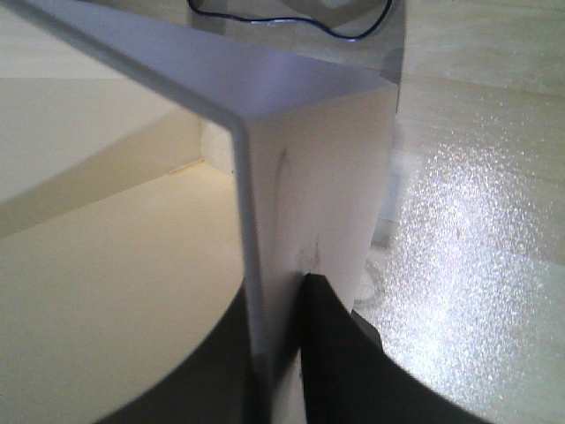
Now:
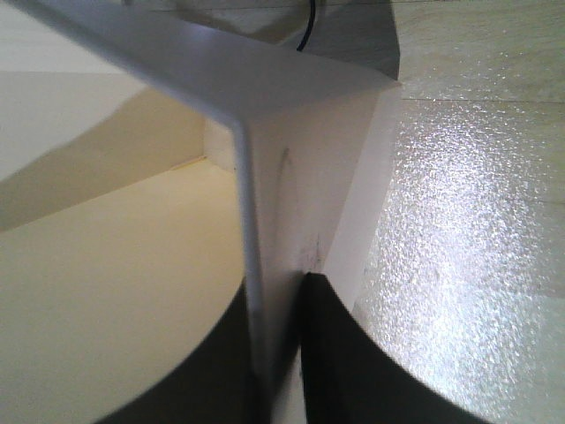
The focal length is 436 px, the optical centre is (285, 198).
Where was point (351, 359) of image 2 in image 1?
on the gripper
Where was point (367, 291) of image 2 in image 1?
[395, 247]
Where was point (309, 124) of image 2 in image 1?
moved
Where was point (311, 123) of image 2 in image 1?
moved
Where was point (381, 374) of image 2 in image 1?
on the gripper
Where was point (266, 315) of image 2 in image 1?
on the gripper
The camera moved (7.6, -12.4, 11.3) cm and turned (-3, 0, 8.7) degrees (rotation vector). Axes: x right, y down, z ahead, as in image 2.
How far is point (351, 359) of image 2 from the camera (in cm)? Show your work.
In image 1: it moves with the camera, so can't triangulate
Estimated depth ≈ 7.7 cm
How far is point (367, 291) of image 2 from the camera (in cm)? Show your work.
In image 1: (395, 247)
Lens distortion: small
With the camera's turn undone = (395, 247) rotated by (3, 0, -8.7) degrees = (399, 207)
Shift in y = 207 - 291 = -84 px
Pixels from centre = 207 - 198 = 9 px
Depth = (focal length * move down - pixels from centre * move ahead) / shift = (436 * (-12.4) - 9 * 11.3) / (-84) = (-5406.4 - 101.7) / (-84) = -5508.1 / (-84) = 65.6 cm
